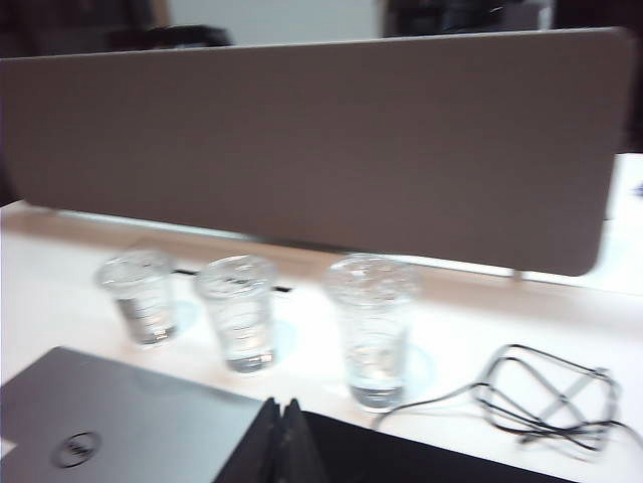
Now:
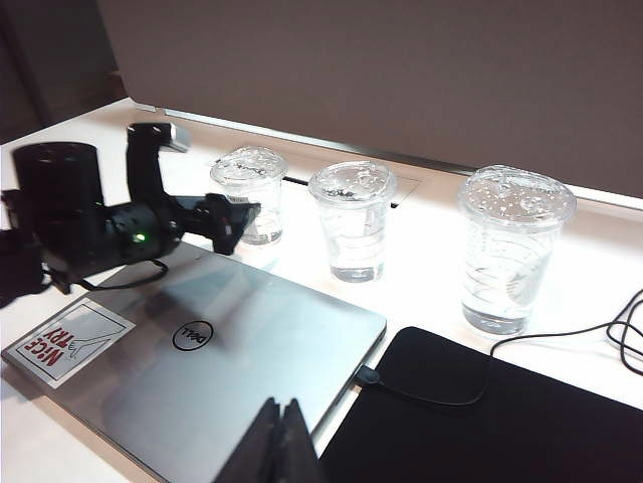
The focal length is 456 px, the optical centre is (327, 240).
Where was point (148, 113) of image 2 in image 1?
[38, 216]
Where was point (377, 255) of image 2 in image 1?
[265, 342]
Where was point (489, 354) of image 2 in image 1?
[372, 428]
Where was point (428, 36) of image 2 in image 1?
[303, 139]
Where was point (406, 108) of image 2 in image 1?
[292, 199]
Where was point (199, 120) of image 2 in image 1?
[95, 218]
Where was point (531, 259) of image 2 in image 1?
[393, 335]
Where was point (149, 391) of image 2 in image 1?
out of view
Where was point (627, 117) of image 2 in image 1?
[471, 200]
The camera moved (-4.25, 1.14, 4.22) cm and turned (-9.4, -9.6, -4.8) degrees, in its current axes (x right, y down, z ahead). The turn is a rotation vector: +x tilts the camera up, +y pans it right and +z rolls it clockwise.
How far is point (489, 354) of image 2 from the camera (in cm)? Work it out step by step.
In image 1: (372, 428)
Lens distortion: small
Corrected for the turn = (372, 428) rotated by (9.4, 9.6, 4.8) degrees = (434, 355)
Disparity in x = 434 - 489 = -55 px
Pixels from centre = 434 - 327 = 107 px
Depth = (focal length * move right - pixels from centre * move ahead) / disparity = (456 * (-4.25) - 107 * 4.22) / (-55) = (-1938 - 451.54) / (-55) = -2389.54 / (-55) = 43.4 cm
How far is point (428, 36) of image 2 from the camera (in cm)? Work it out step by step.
In image 1: (303, 139)
Lens distortion: small
Corrected for the turn = (303, 139) rotated by (9.4, 9.6, 4.8) degrees = (393, 57)
Disparity in x = 393 - 428 = -35 px
Pixels from centre = 393 - 327 = 66 px
Depth = (focal length * move right - pixels from centre * move ahead) / disparity = (456 * (-4.25) - 66 * 4.22) / (-35) = (-1938 - 278.52) / (-35) = -2216.52 / (-35) = 63.3 cm
